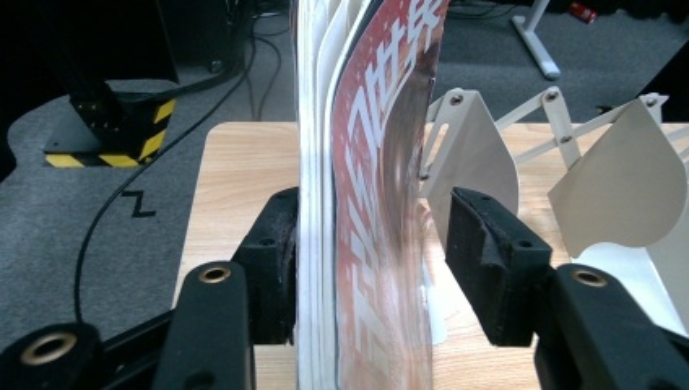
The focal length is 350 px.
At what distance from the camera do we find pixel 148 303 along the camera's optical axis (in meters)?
0.902

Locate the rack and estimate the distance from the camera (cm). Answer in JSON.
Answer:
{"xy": [472, 155], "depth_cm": 26.6}

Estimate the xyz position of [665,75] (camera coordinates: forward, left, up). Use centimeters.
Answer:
(124.6, -113.9, 42.7)

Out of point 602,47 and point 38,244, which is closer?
point 38,244

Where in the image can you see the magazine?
(382, 161)

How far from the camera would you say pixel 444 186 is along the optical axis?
319 mm

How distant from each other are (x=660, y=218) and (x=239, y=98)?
1.344 metres

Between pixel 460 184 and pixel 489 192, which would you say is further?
pixel 460 184

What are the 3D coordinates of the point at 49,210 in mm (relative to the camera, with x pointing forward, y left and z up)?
(1032, 872, -43)

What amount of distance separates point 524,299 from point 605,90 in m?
1.967

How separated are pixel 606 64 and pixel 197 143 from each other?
75.37 inches

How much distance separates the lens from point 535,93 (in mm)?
1538

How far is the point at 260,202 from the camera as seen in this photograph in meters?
0.366

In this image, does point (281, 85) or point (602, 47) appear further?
point (602, 47)

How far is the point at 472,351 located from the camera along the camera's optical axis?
29.8 cm

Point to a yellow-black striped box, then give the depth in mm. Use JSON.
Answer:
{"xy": [114, 134], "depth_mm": 1184}

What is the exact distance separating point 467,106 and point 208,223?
0.259 metres

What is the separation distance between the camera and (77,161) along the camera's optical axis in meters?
1.137

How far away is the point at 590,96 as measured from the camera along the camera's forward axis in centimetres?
155.3

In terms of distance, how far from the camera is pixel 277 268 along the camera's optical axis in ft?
0.236
